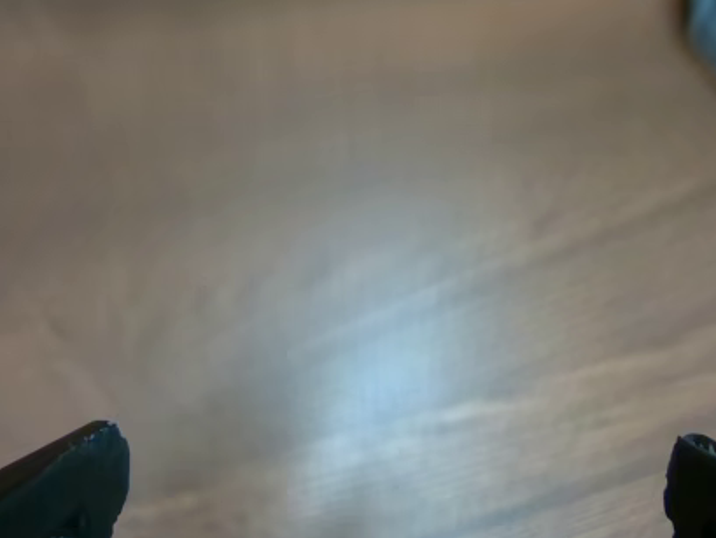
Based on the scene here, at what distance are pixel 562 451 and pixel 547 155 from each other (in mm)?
246

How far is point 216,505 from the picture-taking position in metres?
0.374

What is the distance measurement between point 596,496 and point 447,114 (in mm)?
324

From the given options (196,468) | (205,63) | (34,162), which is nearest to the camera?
(196,468)

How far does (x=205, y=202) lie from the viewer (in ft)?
1.453

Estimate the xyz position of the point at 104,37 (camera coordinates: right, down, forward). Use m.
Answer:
(-0.211, -0.193, 0.484)

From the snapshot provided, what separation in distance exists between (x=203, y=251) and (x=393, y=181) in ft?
0.516

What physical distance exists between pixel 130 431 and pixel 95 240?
5.49 inches

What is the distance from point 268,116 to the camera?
1.551ft

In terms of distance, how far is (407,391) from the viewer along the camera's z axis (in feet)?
1.339

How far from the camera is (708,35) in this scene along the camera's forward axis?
20.27 inches

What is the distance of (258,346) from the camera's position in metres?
0.410

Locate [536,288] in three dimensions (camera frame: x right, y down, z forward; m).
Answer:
(0.142, 0.015, 0.442)

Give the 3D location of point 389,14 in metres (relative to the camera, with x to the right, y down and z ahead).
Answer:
(0.030, -0.236, 0.520)

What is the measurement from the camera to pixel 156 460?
1.248 feet

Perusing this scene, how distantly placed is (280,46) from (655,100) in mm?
352

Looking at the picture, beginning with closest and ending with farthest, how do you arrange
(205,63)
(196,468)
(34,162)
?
(196,468), (34,162), (205,63)

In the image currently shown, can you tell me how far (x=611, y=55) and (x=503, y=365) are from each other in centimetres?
33.1

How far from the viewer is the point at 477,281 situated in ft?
1.444

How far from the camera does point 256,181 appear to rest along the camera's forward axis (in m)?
0.452

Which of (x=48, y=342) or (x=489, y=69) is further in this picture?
(x=489, y=69)

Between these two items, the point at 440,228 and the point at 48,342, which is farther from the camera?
the point at 440,228

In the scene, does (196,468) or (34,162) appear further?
(34,162)
